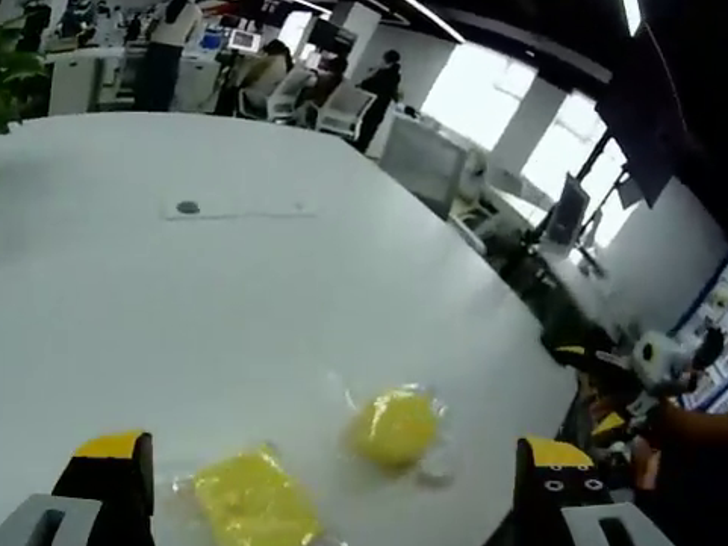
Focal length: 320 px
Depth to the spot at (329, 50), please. 2.822 meters
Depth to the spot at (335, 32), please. 2.679 meters
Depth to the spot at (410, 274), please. 0.578 meters
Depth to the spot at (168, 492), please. 0.167 meters
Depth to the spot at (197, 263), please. 0.359 meters
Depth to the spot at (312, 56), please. 2.872 meters
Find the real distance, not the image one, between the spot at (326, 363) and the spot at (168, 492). 0.215 meters
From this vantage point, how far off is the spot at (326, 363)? 0.342 meters
